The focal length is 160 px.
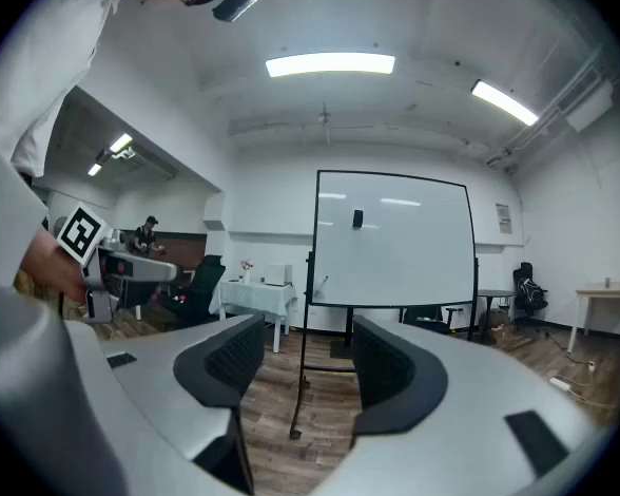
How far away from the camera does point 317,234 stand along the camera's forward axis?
1019 mm

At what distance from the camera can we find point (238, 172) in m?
2.671

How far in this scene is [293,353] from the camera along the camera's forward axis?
68.90 inches

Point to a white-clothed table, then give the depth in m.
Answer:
(254, 298), 1.757 m

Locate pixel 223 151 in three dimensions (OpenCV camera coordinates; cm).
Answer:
(-149.1, -163.6, 226.0)

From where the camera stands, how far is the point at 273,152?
2616 millimetres

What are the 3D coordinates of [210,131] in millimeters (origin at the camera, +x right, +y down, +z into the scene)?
(-1543, -1782, 1871)

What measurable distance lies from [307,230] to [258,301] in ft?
4.004

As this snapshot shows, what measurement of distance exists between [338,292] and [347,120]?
2.492 m

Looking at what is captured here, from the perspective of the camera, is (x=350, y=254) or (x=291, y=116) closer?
(x=350, y=254)

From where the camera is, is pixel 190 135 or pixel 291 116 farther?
pixel 291 116

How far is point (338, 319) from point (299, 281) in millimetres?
820

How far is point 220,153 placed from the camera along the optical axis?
7.320 feet

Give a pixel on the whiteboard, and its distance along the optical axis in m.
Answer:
(396, 239), 0.974 m

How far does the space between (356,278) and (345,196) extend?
1.762ft

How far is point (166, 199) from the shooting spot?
2967 mm

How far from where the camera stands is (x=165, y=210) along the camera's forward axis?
2.934 m

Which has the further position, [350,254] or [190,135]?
[190,135]

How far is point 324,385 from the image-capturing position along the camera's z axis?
117.9 centimetres
